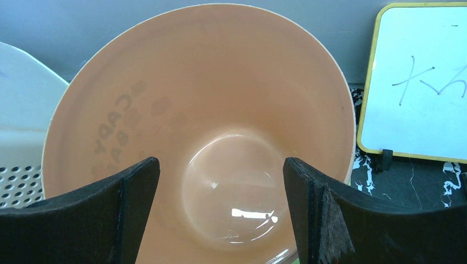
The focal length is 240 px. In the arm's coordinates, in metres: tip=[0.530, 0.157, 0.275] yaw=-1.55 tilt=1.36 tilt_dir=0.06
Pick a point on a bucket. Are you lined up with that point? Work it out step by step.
Bucket: pixel (213, 93)
Where the gripper would land if lowered vertically: (255, 218)
Offset right in the image ≈ -0.039 m
Offset up in the image ≈ 0.150 m
Image right, in the arm's axes = (cos(yaw), sin(yaw)) = (cos(-1.55), sin(-1.55)) = (0.021, -1.000)
Image up, in the arm's axes = (-sin(yaw), cos(yaw)) = (1.000, 0.021)
Move = offset right * image right + offset up * image up = -0.039 * (0.021, -1.000) + 0.150 * (1.000, 0.021) = (0.149, 0.042) m
Target = tip + move = (0.530, 0.157) + (0.149, 0.042) = (0.679, 0.199) m
Length of the move = sqrt(0.149^2 + 0.042^2) = 0.155 m
Lined up (within 0.02 m)? 0.155 >= 0.02, so no
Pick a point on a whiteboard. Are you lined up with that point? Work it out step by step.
Whiteboard: pixel (414, 105)
Where the gripper would land if lowered vertically: (255, 218)
Offset right in the image ≈ 0.244 m
Offset up in the image ≈ 0.137 m
Image right, in the arm's axes = (cos(yaw), sin(yaw)) = (cos(-1.55), sin(-1.55)) = (0.021, -1.000)
Image up, in the arm's axes = (-sin(yaw), cos(yaw)) = (1.000, 0.021)
Move = offset right * image right + offset up * image up = 0.244 * (0.021, -1.000) + 0.137 * (1.000, 0.021) = (0.142, -0.241) m
Target = tip + move = (0.530, 0.157) + (0.142, -0.241) = (0.672, -0.084) m
Length of the move = sqrt(0.142^2 + (-0.241)^2) = 0.280 m
Lined up (within 0.02 m)? 0.280 >= 0.02, so no
